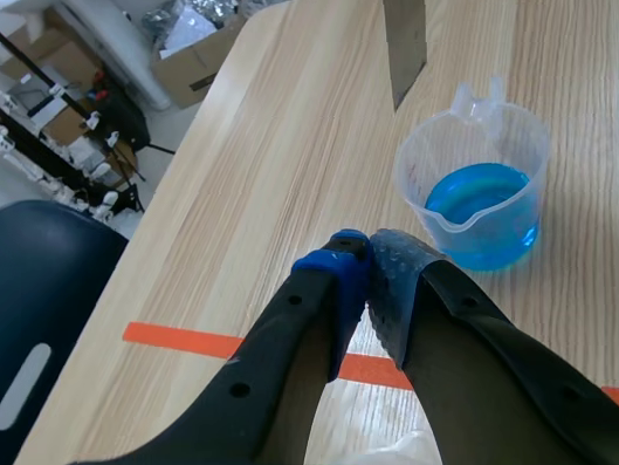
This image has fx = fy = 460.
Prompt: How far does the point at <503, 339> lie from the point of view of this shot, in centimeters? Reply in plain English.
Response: In camera coordinates, the point at <503, 339> has a depth of 7.6cm.

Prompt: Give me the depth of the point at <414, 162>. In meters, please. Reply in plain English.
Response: The z-distance from the camera to the point at <414, 162> is 0.315m.

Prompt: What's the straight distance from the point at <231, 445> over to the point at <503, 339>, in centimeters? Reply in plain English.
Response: Measured in 3D, the distance from the point at <231, 445> to the point at <503, 339> is 4.7cm.

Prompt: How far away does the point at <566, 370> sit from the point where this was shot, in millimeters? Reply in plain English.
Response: From where the picture was taken, the point at <566, 370> is about 69mm away.

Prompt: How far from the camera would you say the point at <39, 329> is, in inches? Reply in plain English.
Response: The range from the camera to the point at <39, 329> is 23.1in.

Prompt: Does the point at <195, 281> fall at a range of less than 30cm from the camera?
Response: no

